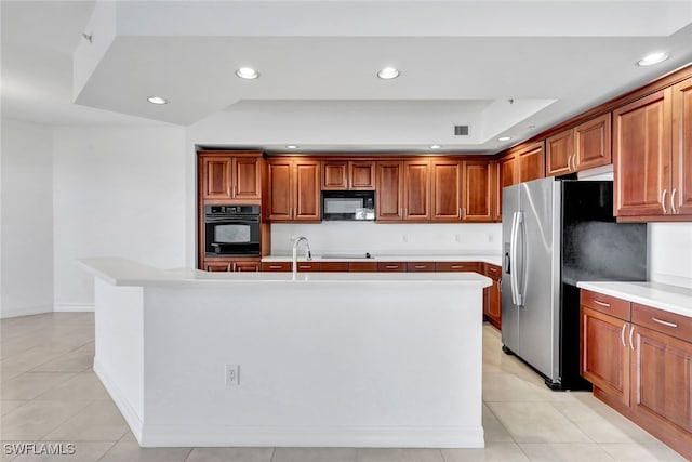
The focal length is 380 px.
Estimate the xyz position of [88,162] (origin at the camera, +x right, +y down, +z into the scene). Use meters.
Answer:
(-3.54, -0.94, 5.23)

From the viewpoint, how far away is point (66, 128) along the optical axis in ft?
17.2

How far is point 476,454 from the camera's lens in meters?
2.18

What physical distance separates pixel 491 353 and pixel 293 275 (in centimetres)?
257

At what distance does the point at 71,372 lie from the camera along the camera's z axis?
3.32 metres

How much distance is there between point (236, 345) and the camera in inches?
90.3

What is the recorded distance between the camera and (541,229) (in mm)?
3242

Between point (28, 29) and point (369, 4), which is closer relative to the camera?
point (369, 4)

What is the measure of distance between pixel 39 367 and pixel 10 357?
515 mm

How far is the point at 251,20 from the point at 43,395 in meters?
3.09

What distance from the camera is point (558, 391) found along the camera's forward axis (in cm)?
306

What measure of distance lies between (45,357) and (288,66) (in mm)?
3605

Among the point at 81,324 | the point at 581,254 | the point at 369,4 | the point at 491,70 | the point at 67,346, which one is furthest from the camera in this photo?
the point at 81,324

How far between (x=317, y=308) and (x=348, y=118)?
301 centimetres

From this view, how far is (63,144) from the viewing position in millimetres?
5242

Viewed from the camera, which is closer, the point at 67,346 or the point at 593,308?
the point at 593,308

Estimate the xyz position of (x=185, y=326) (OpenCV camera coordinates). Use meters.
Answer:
(-0.97, 0.57, 2.29)

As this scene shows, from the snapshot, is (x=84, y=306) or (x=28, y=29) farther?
(x=84, y=306)

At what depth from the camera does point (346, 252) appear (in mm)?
5551

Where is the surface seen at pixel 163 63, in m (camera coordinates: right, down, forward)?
(-1.12, -1.03, 2.34)

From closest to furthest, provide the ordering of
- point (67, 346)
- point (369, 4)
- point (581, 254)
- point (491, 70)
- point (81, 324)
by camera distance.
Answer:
point (369, 4) → point (491, 70) → point (581, 254) → point (67, 346) → point (81, 324)

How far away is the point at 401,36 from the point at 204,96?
5.45 ft

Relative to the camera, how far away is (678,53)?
2.22 meters
